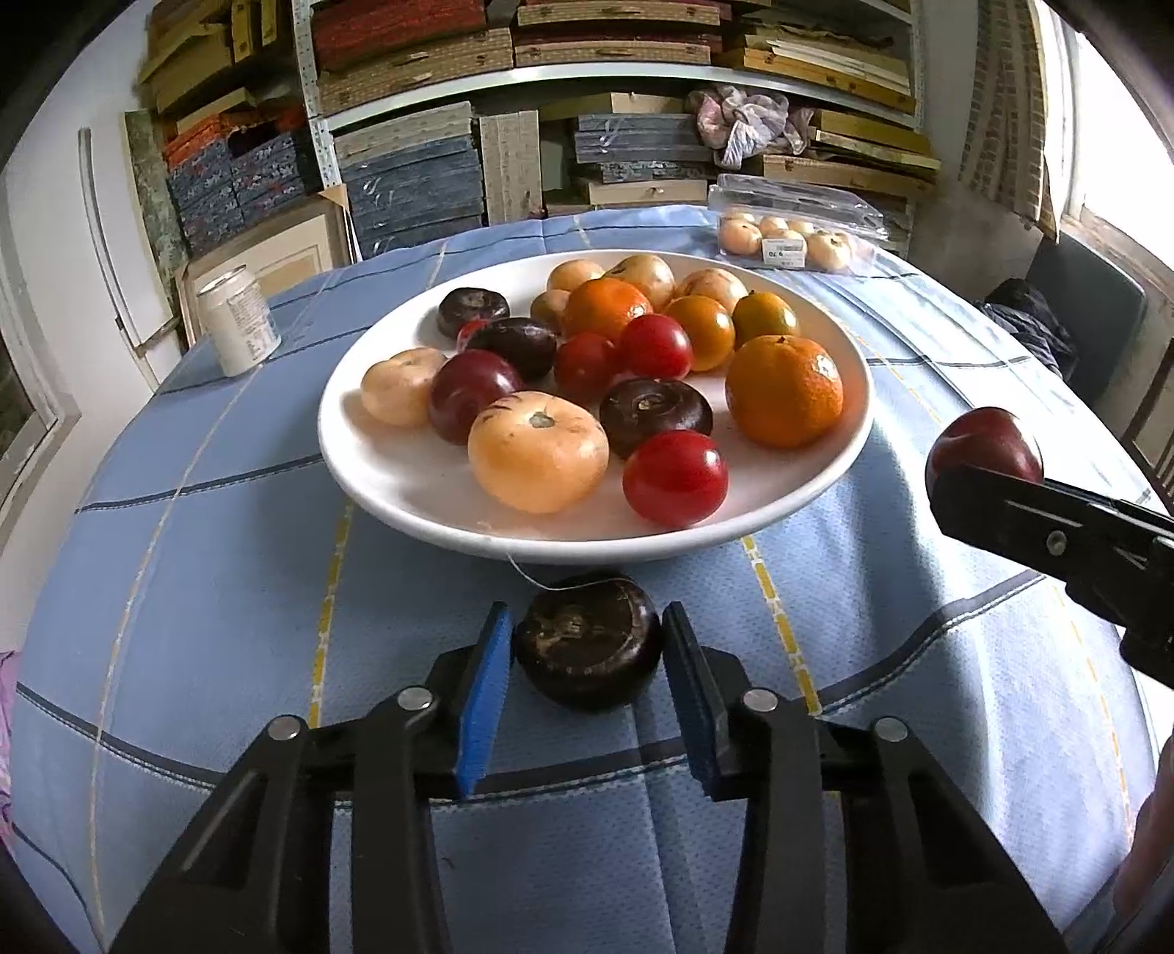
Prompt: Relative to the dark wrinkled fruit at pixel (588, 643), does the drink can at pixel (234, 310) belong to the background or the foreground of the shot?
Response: The background

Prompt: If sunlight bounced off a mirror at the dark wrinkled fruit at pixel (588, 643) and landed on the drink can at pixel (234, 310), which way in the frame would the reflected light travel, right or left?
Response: Left

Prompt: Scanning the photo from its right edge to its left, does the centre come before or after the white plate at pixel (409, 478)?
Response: Before

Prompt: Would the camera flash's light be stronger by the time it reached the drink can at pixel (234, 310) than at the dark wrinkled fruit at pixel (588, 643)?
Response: No

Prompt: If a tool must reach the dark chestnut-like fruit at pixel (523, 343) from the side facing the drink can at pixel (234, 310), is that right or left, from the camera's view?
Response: Left

